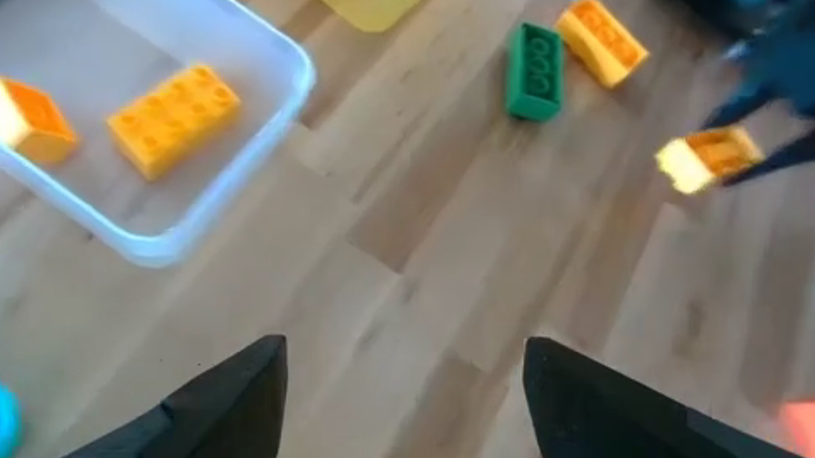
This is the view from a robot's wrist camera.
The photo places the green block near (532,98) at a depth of 363 mm.
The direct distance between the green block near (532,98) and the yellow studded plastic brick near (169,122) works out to 231 mm.
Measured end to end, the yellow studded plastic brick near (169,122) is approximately 64 mm.
